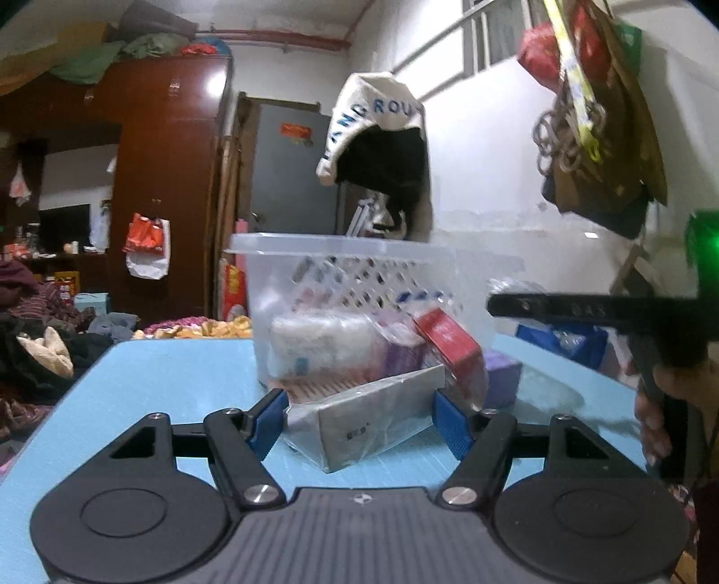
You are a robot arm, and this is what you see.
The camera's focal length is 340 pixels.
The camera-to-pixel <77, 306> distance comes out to 176 centimetres.
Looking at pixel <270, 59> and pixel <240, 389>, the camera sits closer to pixel <240, 389>.
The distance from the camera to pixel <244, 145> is 250 centimetres.
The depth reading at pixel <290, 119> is 243 centimetres.
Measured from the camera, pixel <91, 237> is 205 centimetres away.
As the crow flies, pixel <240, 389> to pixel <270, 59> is 341 centimetres.
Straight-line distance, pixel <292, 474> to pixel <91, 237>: 298 centimetres.
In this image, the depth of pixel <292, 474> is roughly 17 centimetres.
